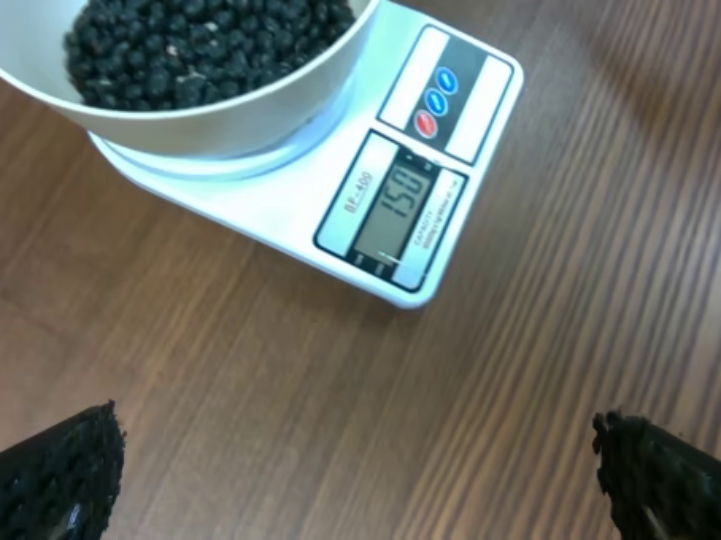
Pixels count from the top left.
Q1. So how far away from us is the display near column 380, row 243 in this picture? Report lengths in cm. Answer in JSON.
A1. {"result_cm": 24.6}

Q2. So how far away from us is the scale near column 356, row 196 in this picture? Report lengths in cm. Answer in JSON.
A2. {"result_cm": 25.0}

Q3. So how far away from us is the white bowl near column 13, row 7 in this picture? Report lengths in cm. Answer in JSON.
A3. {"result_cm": 20.9}

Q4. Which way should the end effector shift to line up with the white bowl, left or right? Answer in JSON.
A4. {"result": "left"}

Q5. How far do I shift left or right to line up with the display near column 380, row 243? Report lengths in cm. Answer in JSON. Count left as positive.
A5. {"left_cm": -0.4}

